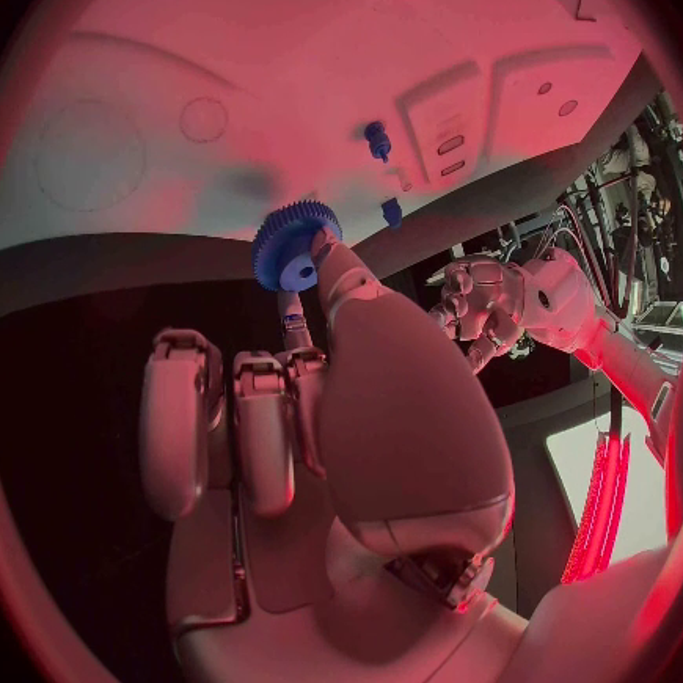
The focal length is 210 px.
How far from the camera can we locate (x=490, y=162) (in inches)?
6.27

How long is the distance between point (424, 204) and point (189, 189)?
0.258 metres

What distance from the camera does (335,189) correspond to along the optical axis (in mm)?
163

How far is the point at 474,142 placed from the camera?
12.2cm

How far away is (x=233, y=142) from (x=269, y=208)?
7.0 centimetres

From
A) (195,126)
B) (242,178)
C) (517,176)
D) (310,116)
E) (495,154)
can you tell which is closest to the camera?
(195,126)

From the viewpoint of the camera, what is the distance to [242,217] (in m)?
0.151

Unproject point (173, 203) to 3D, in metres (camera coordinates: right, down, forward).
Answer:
(-0.109, -0.070, 0.100)

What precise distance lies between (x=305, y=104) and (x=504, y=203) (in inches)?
15.93

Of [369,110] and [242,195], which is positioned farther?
[242,195]

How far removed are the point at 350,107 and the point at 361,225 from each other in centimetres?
16.1

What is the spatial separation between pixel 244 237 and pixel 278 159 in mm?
88

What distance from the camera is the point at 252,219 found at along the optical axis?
0.159 metres

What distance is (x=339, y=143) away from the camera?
0.377 ft

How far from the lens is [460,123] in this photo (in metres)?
0.103

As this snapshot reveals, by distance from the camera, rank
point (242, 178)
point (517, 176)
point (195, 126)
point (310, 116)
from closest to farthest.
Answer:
point (195, 126)
point (310, 116)
point (242, 178)
point (517, 176)

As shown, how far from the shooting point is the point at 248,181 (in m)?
0.118

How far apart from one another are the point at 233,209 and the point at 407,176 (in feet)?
0.476

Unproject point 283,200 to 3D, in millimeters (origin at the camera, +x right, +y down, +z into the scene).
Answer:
(-47, -91, 153)

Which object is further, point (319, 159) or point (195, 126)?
point (319, 159)

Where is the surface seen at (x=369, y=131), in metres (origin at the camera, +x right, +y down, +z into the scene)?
(0.017, -0.106, 0.107)

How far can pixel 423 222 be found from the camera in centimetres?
30.6

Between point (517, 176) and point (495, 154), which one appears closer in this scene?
point (495, 154)
